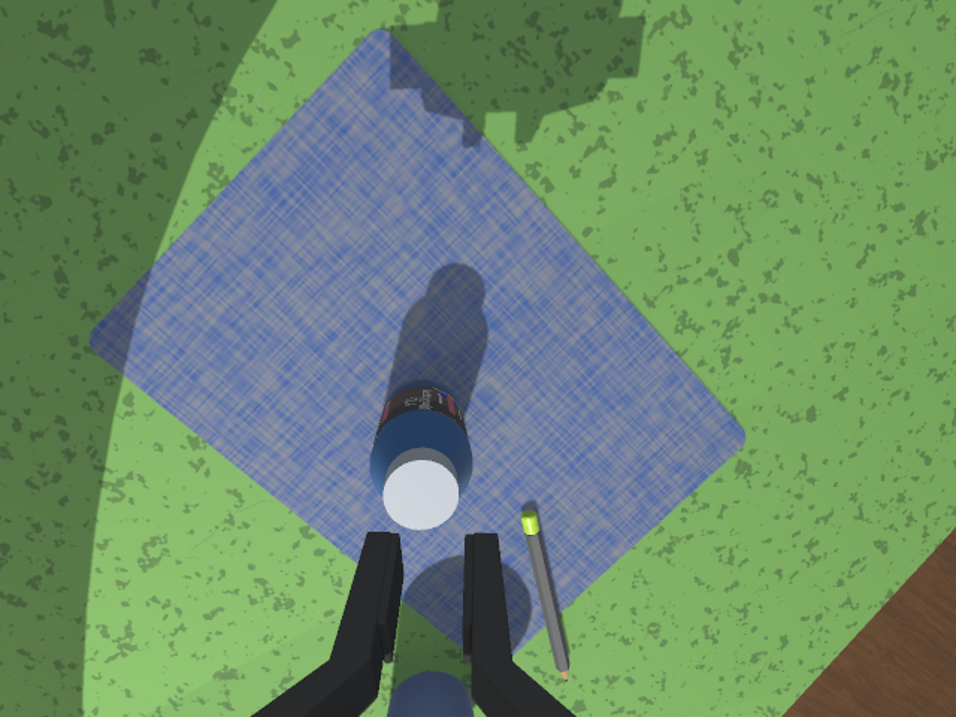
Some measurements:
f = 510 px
Ignoring sideways offset, the bottle is ahead of the fingertips along the gripper's pointing direction by 70 mm.
Projected onto the approach axis, the distance from the fingertips to the pencil comes to 105 mm.
The distance from the fingertips to the spot at pixel 705,298 is 239 mm.
Compared with the fingertips, the bottle sits off to the side by 12 mm left.
The spot at pixel 82,490 lies at roughly 287 mm from the camera.
Along the tool axis, the spot at pixel 634,190 sits beyond the tool tip by 207 mm.
Taken left-right from the claw, the pencil is located 53 mm right.
